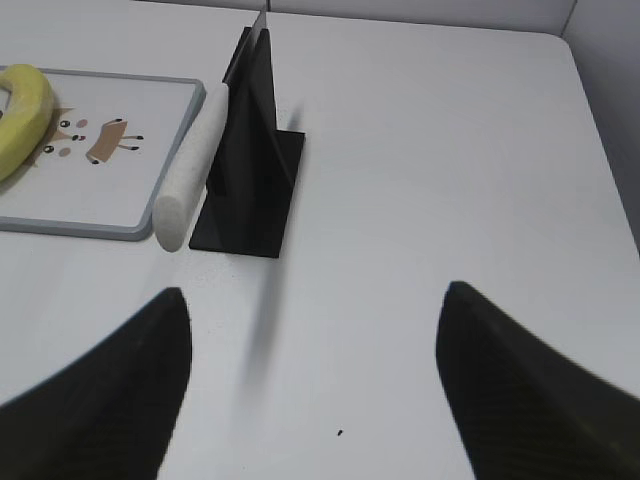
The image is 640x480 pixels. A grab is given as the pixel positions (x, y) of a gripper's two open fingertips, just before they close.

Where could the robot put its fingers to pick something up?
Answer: [[166, 152], [255, 154]]

